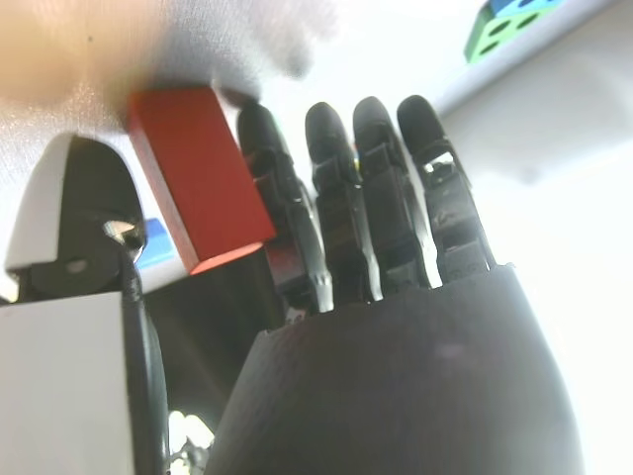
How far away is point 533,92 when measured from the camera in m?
0.371
